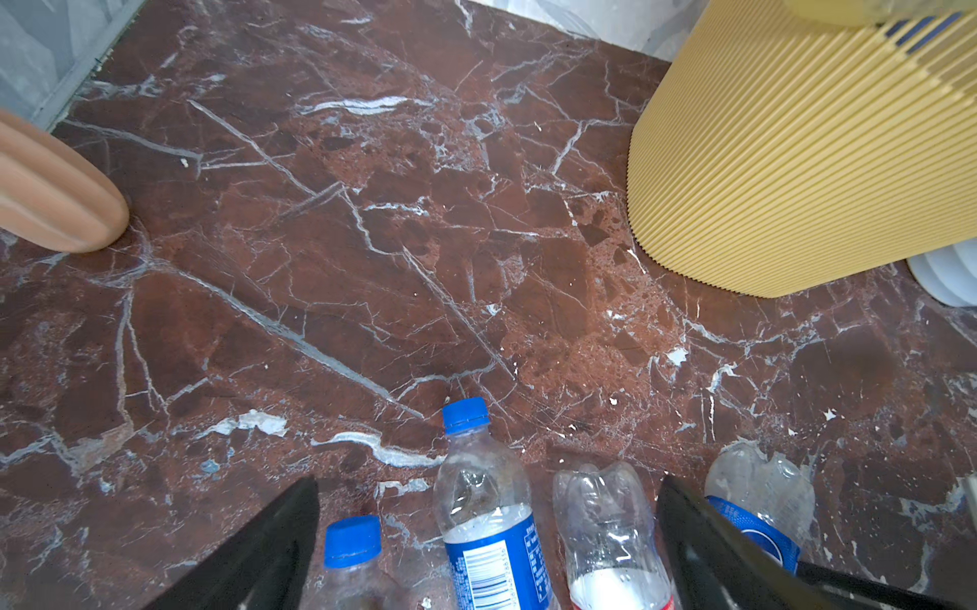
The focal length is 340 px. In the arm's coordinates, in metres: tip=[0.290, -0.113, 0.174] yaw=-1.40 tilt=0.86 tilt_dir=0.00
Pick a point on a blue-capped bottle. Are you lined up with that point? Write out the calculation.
Blue-capped bottle: pixel (483, 507)
Going straight down, the gripper lands at: (442, 472)
Offset right in the picture ≈ 0.023 m
Offset up in the picture ≈ -0.016 m
Picture right, in the arm's axes = (cos(yaw), sin(yaw)) = (cos(-1.40), sin(-1.40)) = (0.170, -0.985)
Picture up, in the arm's axes = (-sin(yaw), cos(yaw)) = (0.985, 0.170)
Move = offset right * picture right + offset up * picture up = 0.023 * (0.170, -0.985) + (-0.016) * (0.985, 0.170) = (-0.012, -0.025) m
New position = tip + move = (0.290, -0.113) + (-0.012, -0.025) = (0.278, -0.138) m
Length of the move = sqrt((-0.012)^2 + (-0.025)^2) = 0.028 m
Lined up (within 0.02 m)? 0.028 >= 0.02, so no
